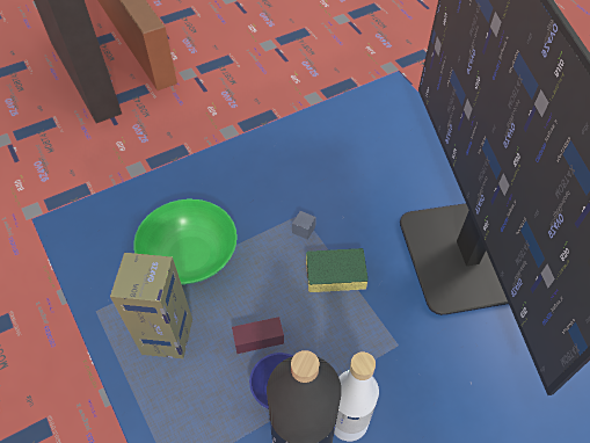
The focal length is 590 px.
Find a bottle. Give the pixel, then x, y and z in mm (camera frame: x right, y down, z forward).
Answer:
(303, 411), at (9, 211, 649)

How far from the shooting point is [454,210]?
1.117m

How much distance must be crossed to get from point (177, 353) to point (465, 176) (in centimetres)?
54.7

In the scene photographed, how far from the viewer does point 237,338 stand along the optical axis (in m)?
0.938

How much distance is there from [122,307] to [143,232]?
0.820 feet

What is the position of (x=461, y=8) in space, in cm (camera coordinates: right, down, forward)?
(25.3, -32.2, 90.0)

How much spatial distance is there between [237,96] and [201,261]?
1.618 metres

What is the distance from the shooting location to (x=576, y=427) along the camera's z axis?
88.4 cm

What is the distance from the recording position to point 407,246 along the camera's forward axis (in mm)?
1076

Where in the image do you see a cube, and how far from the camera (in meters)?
(304, 225), 1.067 meters

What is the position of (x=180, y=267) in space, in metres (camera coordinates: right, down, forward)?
(-0.203, 0.081, 1.049)

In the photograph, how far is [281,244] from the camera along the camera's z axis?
1.083 m

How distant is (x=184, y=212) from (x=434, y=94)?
1.636ft

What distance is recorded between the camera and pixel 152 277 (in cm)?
81.4

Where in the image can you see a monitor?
(538, 167)

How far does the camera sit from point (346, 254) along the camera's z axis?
103.0 centimetres

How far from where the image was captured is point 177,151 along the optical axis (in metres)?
2.373

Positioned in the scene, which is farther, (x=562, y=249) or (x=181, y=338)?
(x=181, y=338)
